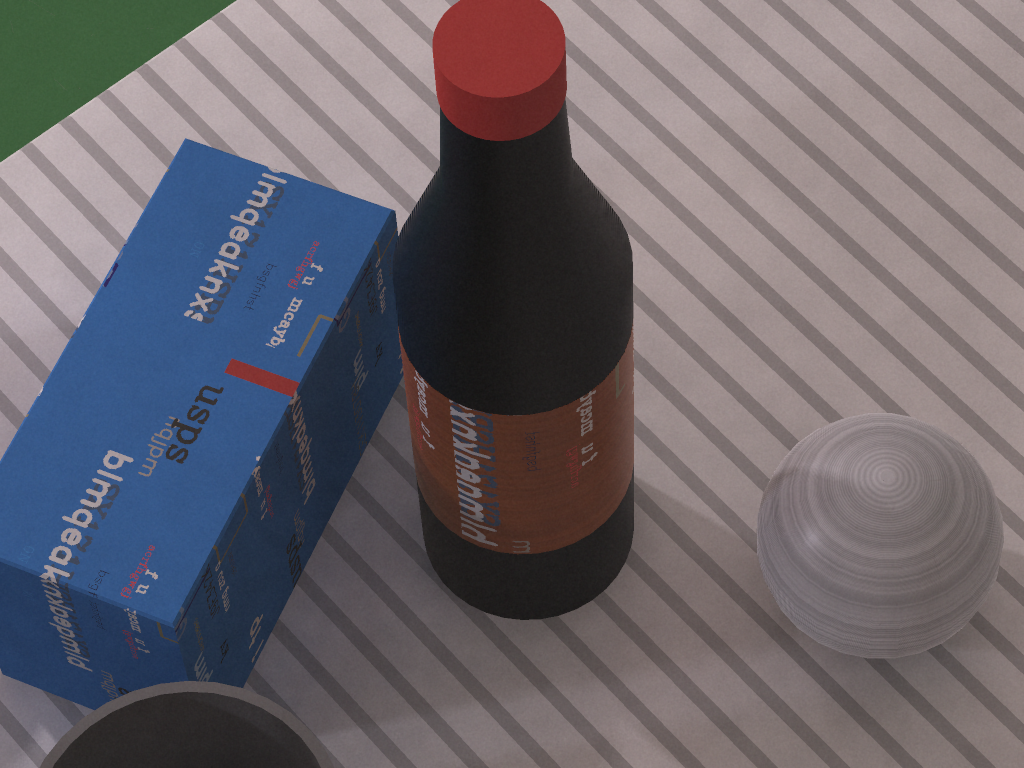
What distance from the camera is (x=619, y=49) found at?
103.6 cm

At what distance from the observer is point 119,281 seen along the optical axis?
904mm

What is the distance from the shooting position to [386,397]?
3.179 ft

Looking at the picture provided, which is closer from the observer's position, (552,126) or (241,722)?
(552,126)

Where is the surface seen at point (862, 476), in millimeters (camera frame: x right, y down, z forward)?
(92, 24, 882)

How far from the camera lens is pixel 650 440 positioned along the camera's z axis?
96.5 cm

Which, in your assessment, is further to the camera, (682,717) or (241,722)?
(682,717)

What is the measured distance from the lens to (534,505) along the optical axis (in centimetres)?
88.0

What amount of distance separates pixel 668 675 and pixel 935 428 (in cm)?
10.2

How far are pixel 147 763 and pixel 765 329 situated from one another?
233mm

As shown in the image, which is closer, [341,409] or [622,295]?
[622,295]

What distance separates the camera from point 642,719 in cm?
92.1

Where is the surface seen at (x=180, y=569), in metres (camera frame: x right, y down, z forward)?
(-0.085, 0.048, 0.859)

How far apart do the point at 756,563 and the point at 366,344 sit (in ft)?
0.414

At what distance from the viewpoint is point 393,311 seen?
37.22 inches

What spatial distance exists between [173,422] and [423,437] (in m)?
0.066

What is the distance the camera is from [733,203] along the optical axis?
1006 mm
